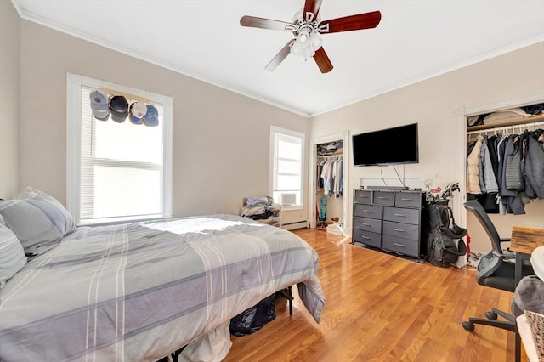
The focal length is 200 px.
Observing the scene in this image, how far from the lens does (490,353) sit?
48.7 inches

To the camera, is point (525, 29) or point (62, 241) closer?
point (62, 241)

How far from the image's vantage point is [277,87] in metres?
3.31

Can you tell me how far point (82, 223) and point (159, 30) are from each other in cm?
226

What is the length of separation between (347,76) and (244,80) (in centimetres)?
155

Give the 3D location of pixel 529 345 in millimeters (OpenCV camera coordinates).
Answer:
(761, 487, 588)

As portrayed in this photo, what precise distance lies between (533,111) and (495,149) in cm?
52

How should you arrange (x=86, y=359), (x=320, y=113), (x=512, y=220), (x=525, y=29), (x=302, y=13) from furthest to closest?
(x=320, y=113) > (x=512, y=220) > (x=525, y=29) > (x=302, y=13) > (x=86, y=359)

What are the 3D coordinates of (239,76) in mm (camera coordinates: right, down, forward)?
(-492, -1579, 2992)

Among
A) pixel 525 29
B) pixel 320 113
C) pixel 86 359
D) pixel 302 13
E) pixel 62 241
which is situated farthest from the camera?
pixel 320 113

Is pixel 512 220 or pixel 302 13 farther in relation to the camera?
pixel 512 220

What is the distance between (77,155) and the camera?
2.17 m

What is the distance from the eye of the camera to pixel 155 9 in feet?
6.04

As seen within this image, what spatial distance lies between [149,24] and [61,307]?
248 cm

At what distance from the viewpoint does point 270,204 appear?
364 centimetres

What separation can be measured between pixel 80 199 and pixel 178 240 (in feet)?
5.60

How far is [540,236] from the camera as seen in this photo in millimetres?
1304

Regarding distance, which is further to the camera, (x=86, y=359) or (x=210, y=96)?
(x=210, y=96)

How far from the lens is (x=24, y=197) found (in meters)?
1.42

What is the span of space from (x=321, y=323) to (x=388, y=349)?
1.44 ft

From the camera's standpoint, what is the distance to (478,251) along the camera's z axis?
2.77 m

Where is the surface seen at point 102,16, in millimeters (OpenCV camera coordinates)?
(-1645, -1596, 1930)

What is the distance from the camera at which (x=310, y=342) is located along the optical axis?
4.34 ft
